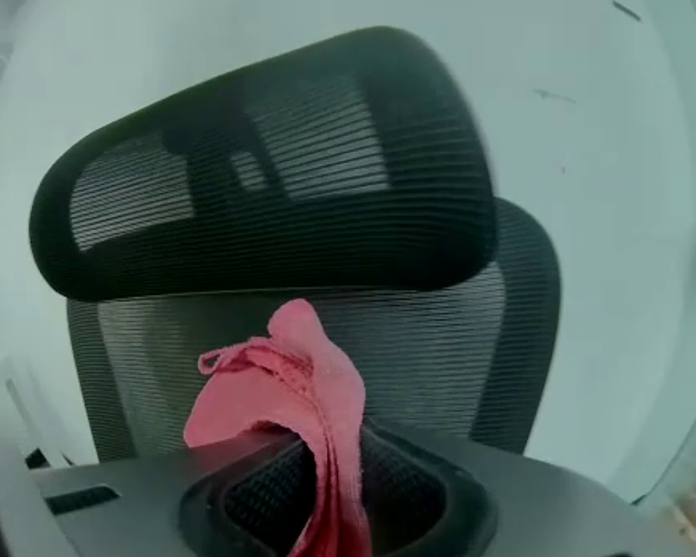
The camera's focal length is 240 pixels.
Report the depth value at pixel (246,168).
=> 12.5 cm
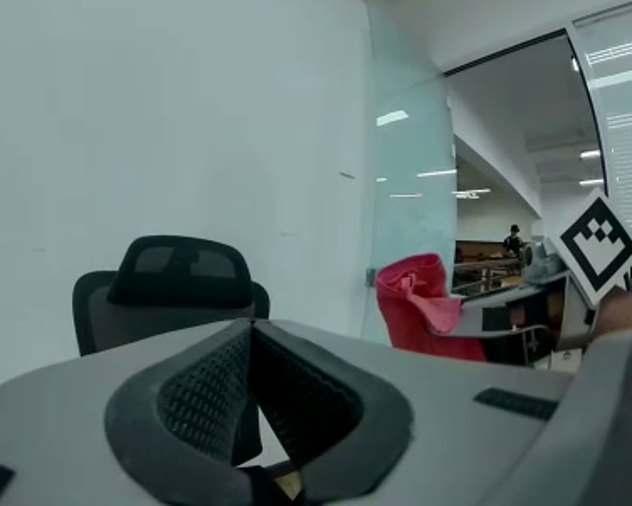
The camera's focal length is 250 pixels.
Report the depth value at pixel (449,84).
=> 155.3 cm
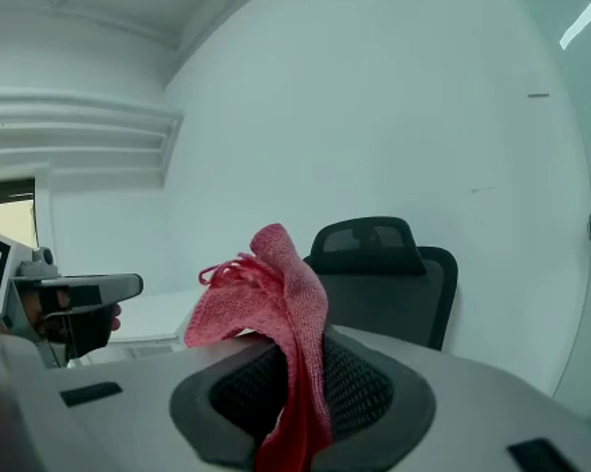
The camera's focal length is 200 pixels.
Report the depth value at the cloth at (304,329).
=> 9.2 cm
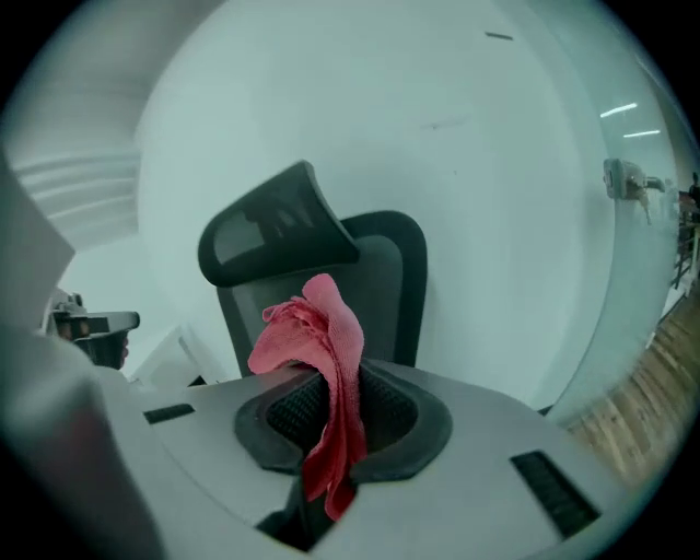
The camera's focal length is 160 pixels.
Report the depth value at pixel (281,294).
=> 33.2 cm
